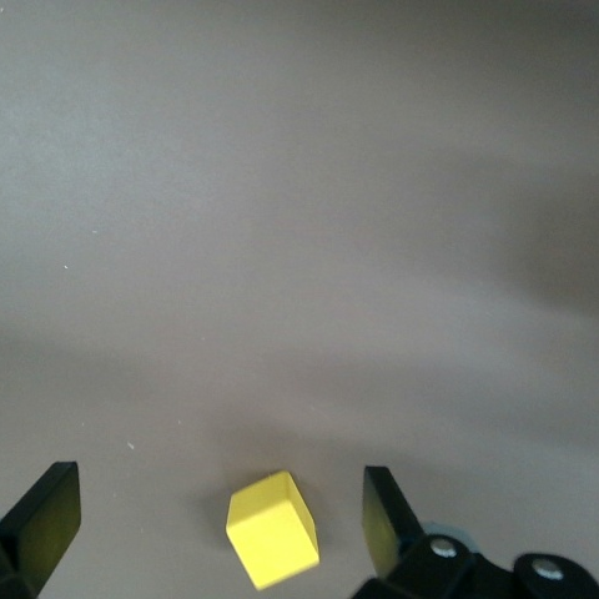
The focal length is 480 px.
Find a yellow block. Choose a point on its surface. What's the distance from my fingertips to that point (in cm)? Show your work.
Where the fingertips would meet: pixel (225, 477), depth ≈ 16.4 cm
Yellow block: pixel (270, 521), depth ≈ 32.3 cm
Ahead = object depth - fingertip depth = 32.3 - 16.4 = 15.9 cm
Right of the fingertips ≈ 1.9 cm
Down from the fingertips ≈ 8.8 cm
Straight-line distance = √(ahead² + right² + down²) = √(15.9² + 1.9² + 8.8²) = 18.3 cm
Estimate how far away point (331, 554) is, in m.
0.38
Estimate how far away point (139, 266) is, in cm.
35.8
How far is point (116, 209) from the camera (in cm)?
35.4
